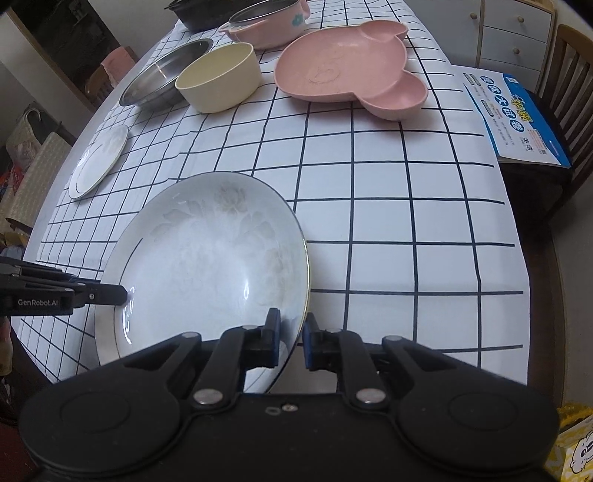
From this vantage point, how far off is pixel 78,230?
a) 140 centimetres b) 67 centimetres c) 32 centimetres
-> c
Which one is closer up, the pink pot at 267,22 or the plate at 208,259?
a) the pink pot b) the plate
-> b
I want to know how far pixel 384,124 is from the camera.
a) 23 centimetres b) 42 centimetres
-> a
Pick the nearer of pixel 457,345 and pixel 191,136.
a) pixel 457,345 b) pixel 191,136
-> a
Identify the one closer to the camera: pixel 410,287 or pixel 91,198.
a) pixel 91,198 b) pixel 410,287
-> b
